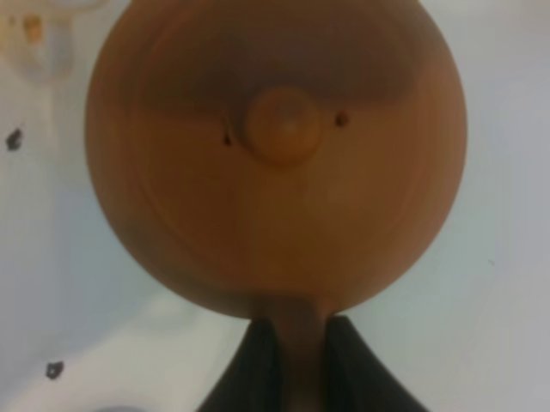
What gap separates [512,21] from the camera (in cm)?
27.3

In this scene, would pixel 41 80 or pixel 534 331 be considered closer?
pixel 41 80

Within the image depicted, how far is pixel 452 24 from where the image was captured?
277mm

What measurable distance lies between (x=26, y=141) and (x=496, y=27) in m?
0.231

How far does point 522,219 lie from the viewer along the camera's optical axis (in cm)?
30.8

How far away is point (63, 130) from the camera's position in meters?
0.190

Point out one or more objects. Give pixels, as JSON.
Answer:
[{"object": "teapot", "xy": [275, 154]}]

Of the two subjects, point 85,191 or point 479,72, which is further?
point 479,72

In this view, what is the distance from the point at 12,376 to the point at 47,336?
0.69 inches

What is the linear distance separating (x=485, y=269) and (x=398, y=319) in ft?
0.203

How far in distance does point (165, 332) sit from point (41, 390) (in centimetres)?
6.3

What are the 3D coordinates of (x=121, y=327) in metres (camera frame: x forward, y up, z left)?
(0.230, -0.053, 0.068)

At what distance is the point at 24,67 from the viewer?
17.4cm

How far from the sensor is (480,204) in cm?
30.9

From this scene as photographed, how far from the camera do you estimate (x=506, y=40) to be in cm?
27.5

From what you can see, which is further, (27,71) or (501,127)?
(501,127)

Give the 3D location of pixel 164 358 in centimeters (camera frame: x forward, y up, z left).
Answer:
(25.7, -7.4, 5.5)

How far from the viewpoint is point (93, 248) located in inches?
8.28
